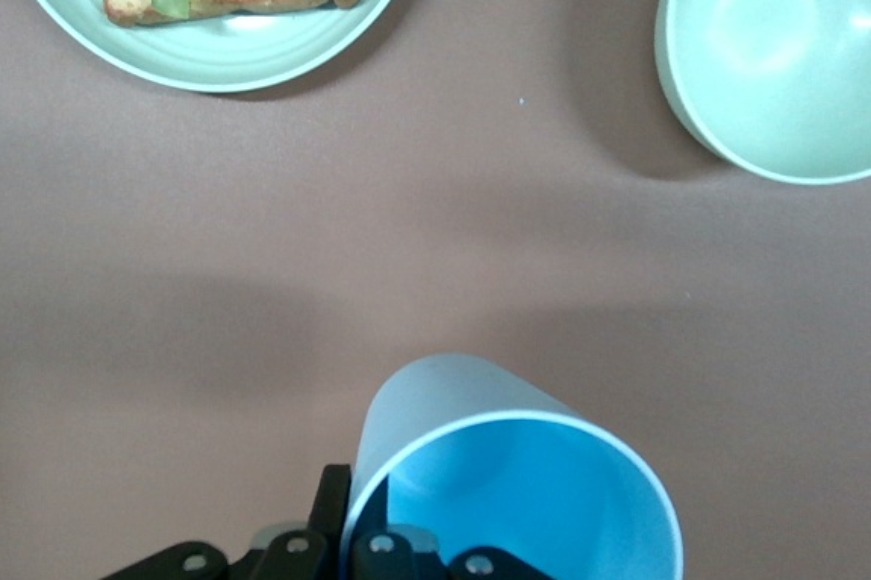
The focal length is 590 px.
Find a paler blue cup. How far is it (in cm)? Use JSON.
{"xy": [488, 462], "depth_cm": 21.8}
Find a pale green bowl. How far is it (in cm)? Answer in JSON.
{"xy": [765, 8], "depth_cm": 27.0}
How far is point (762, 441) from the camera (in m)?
0.329
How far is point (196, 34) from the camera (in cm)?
28.0
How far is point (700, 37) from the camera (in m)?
0.270
